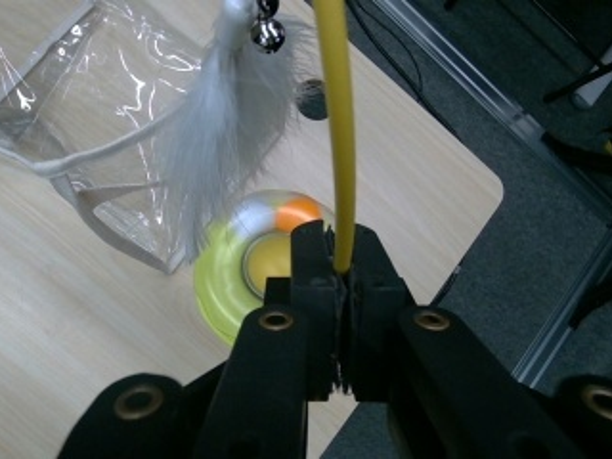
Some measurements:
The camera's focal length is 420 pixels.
Estimate the extra distance from the camera to the point at (591, 159) compared with the point at (312, 234). Roughly is fine.
1102 millimetres
Estimate the extra distance from the camera to the point at (532, 73) compared with the point at (14, 410). Roughly is fine.
929 millimetres
Estimate the extra distance from the camera to the point at (523, 77) compared with the point at (362, 173). Roughly is fine.
822 millimetres
Along the viewing direction, how far away is the point at (132, 69)? Roughly is fine.
435 millimetres
Distance from the point at (132, 69) to the point at (14, 410)? Roughly is fine.
355 millimetres
How far is it from the point at (591, 159) over to the point at (523, 77)? Roughly is fine.
321 millimetres
Say how far the point at (362, 173) is from the point at (532, 73). Roughly is fine.
1131 millimetres
